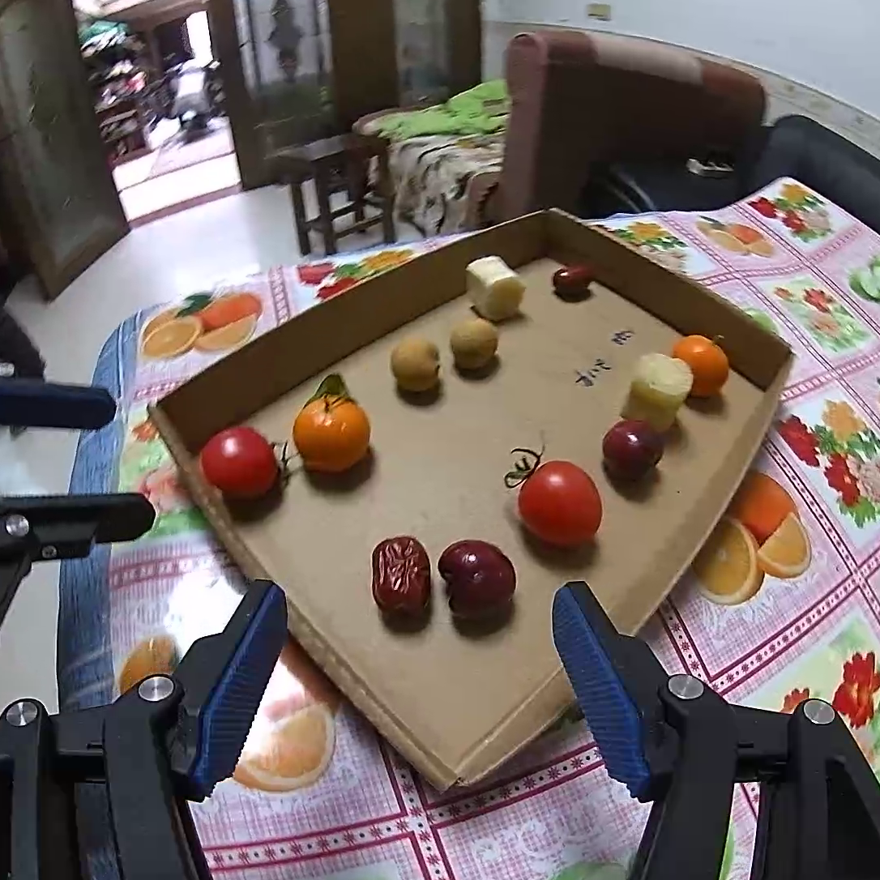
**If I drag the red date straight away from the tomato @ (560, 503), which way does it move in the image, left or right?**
left

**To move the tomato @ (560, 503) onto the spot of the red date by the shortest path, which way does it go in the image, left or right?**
left

